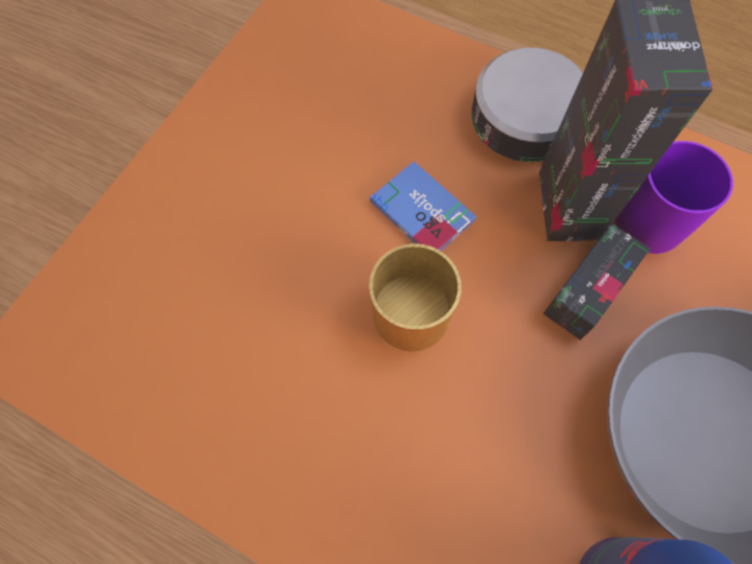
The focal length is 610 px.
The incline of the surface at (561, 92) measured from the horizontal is 0 deg.
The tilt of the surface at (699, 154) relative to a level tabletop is 90 deg.
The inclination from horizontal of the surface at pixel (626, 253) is 0 deg.
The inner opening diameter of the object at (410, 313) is 5cm.
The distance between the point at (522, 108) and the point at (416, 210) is 11cm.
